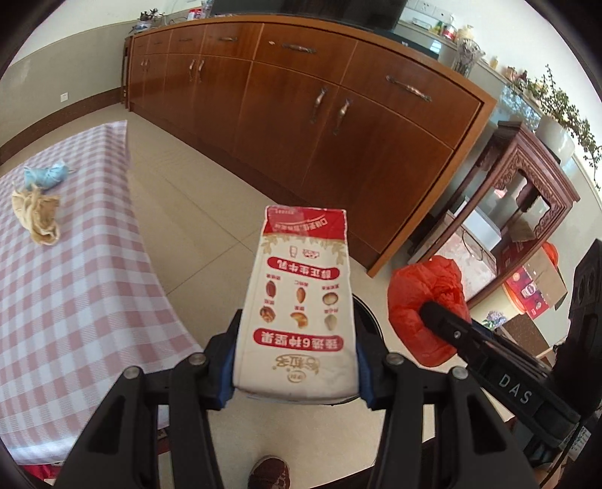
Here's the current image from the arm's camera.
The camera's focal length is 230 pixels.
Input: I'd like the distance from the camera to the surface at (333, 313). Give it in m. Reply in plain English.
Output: The camera sees the surface at (333, 313) at a depth of 0.094 m.
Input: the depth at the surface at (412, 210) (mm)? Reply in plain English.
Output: The surface at (412, 210) has a depth from the camera of 638 mm.
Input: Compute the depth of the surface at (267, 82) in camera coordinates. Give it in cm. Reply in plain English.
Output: The surface at (267, 82) lies at roughly 65.8 cm from the camera.
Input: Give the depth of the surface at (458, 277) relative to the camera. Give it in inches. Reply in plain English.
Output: Relative to the camera, the surface at (458, 277) sits at a depth of 5.3 in.
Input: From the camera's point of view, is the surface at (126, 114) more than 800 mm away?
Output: Yes.
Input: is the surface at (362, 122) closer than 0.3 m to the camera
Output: No.
